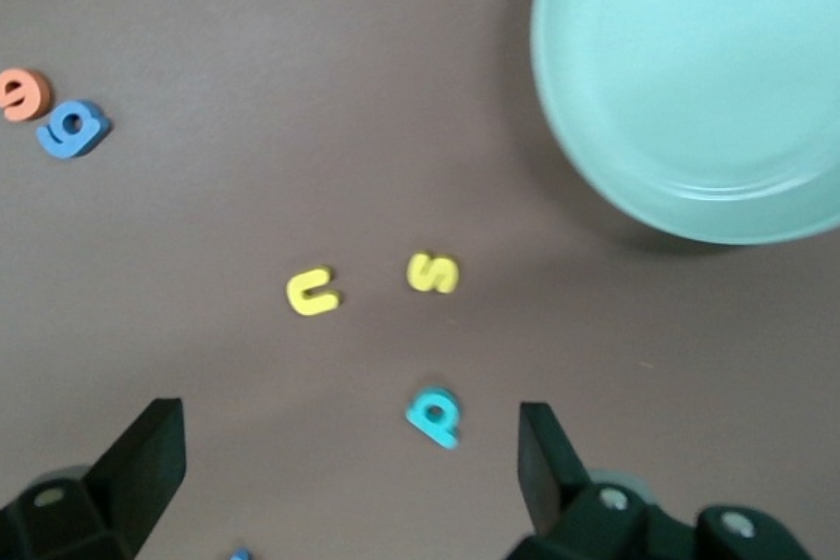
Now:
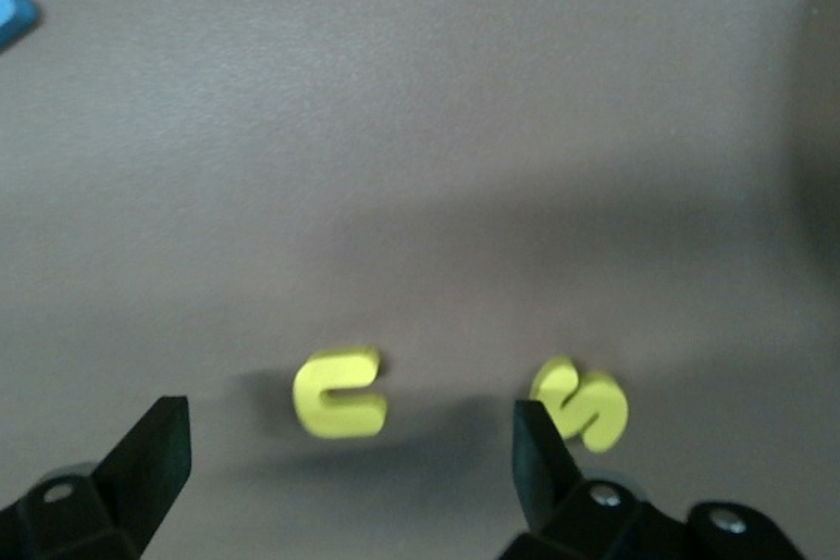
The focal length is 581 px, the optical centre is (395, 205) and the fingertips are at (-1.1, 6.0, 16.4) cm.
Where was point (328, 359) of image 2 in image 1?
[302, 275]
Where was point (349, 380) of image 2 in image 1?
[315, 283]
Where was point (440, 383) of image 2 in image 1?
[362, 275]
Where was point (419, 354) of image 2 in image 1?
[349, 263]
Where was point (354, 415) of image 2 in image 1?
[321, 301]
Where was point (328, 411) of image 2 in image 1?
[306, 301]
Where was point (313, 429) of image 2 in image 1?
[300, 311]
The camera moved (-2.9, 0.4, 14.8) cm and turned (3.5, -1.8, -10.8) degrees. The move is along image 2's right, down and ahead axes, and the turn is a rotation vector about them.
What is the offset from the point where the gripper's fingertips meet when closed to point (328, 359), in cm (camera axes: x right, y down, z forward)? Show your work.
Match in image 1: (302, 275)
Lens distortion: small
With the camera's turn undone = (302, 275) rotated by (-3.5, 1.8, 10.8) degrees = (305, 294)
Shift in y = 294 - 359 = -65 px
Pixels from centre = 294 - 205 = 89 px
Depth = (focal length * move down - pixels from centre * move ahead) / shift = (581 * 0.4 - 89 * 14.8) / (-65) = (232.4 - 1317.2) / (-65) = -1084.8 / (-65) = 16.7 cm
Right of the camera = (x - centre x) * depth / focal length = (328 - 395) * 16.7 / 581 = -1.9 cm
Down from the camera = (y - centre y) * depth / focal length = (359 - 205) * 16.7 / 581 = 4.4 cm
From the fingertips = (right, down, depth) - fingertips = (-1.9, 4.4, 16.7) - (-1.1, 6.0, 16.4) = (-0.8, -1.6, 0.3) cm
Is that point where the fingertips would close? maybe
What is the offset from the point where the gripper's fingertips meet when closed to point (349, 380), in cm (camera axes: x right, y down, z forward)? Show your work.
Match in image 1: (315, 283)
Lens distortion: small
With the camera's turn undone = (315, 283) rotated by (-3.5, 1.8, 10.8) degrees = (316, 304)
Shift in y = 304 - 380 = -76 px
Pixels from centre = 304 - 205 = 99 px
Depth = (focal length * move down - pixels from centre * move ahead) / shift = (581 * 0.4 - 99 * 14.8) / (-76) = (232.4 - 1465.2) / (-76) = -1232.8 / (-76) = 16.2 cm
Right of the camera = (x - centre x) * depth / focal length = (349 - 395) * 16.2 / 581 = -1.3 cm
Down from the camera = (y - centre y) * depth / focal length = (380 - 205) * 16.2 / 581 = 4.9 cm
From the fingertips = (right, down, depth) - fingertips = (-1.3, 4.9, 16.2) - (-1.1, 6.0, 16.4) = (-0.2, -1.1, -0.2) cm
Is that point where the fingertips would close? maybe
